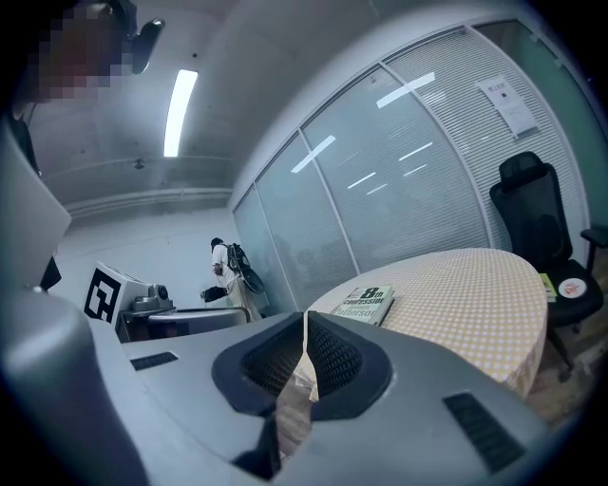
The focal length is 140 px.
(1) Locate a person and estimate the distance from the camera (m).
Solution: column 225, row 264, 2.00 meters
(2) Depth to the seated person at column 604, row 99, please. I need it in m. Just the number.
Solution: no seated person in this image
